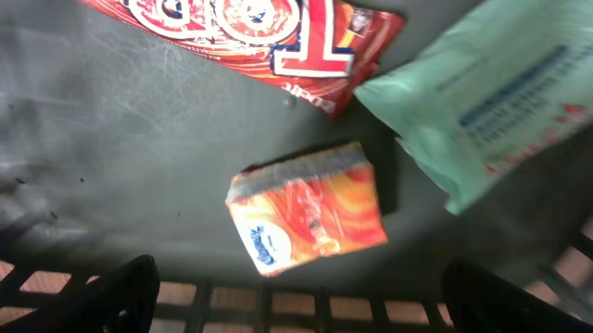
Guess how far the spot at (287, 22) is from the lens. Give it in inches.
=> 4.7in
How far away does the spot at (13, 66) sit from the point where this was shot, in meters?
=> 0.142m
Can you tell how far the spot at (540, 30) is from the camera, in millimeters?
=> 118mm
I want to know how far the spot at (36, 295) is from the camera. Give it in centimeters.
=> 16.2cm
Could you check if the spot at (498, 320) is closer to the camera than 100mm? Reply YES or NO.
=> YES
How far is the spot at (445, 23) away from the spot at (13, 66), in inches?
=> 7.9in
